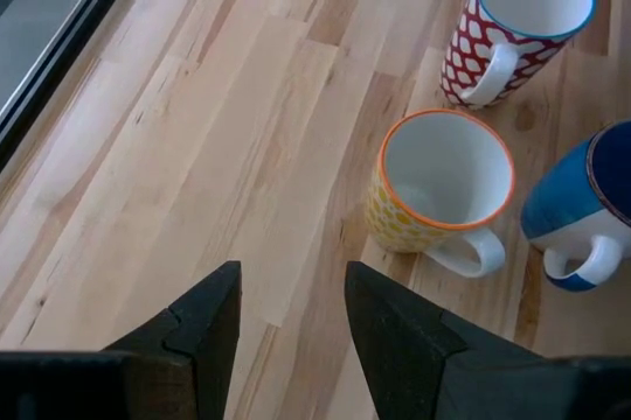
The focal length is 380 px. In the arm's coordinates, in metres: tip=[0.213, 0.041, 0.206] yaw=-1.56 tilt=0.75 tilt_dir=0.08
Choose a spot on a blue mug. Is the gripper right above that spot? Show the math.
Blue mug: at (580, 205)
Spot straight below the gripper: (297, 338)
Offset right in the image ≈ 0.193 m
Offset up in the image ≈ 0.076 m
Image right, in the arm's axes = (cos(yaw), sin(yaw)) = (cos(-1.56), sin(-1.56)) = (0.011, -1.000)
Image up, in the arm's axes = (-sin(yaw), cos(yaw)) = (1.000, 0.011)
Move = offset right × image right + offset up × image up = 0.193 × (0.011, -1.000) + 0.076 × (1.000, 0.011) = (0.078, -0.192) m
Goal = tip + move = (0.213, 0.041) + (0.078, -0.192) = (0.291, -0.151) m
Length of the move = √(0.078² + (-0.192)²) = 0.207 m
Lined up (within 0.02 m)? 0.207 ≥ 0.02, so no
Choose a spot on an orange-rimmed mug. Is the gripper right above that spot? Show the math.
Orange-rimmed mug: at (442, 180)
Spot straight below the gripper: (297, 338)
Offset right in the image ≈ 0.122 m
Offset up in the image ≈ 0.118 m
Image right, in the arm's axes = (cos(yaw), sin(yaw)) = (cos(-1.56), sin(-1.56)) = (0.011, -1.000)
Image up, in the arm's axes = (-sin(yaw), cos(yaw)) = (1.000, 0.011)
Move = offset right × image right + offset up × image up = 0.122 × (0.011, -1.000) + 0.118 × (1.000, 0.011) = (0.119, -0.121) m
Goal = tip + move = (0.213, 0.041) + (0.119, -0.121) = (0.332, -0.080) m
Length of the move = √(0.119² + (-0.121)²) = 0.170 m
Lined up (within 0.02 m)? 0.170 ≥ 0.02, so no
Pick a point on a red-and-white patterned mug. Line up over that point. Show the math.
Red-and-white patterned mug: at (512, 33)
Spot straight below the gripper: (297, 338)
Offset right in the image ≈ 0.164 m
Offset up in the image ≈ 0.200 m
Image right, in the arm's axes = (cos(yaw), sin(yaw)) = (cos(-1.56), sin(-1.56)) = (0.011, -1.000)
Image up, in the arm's axes = (-sin(yaw), cos(yaw)) = (1.000, 0.011)
Move = offset right × image right + offset up × image up = 0.164 × (0.011, -1.000) + 0.200 × (1.000, 0.011) = (0.202, -0.162) m
Goal = tip + move = (0.213, 0.041) + (0.202, -0.162) = (0.415, -0.121) m
Length of the move = √(0.202² + (-0.162)²) = 0.259 m
Already lined up (within 0.02 m)? 0.259 ≥ 0.02, so no
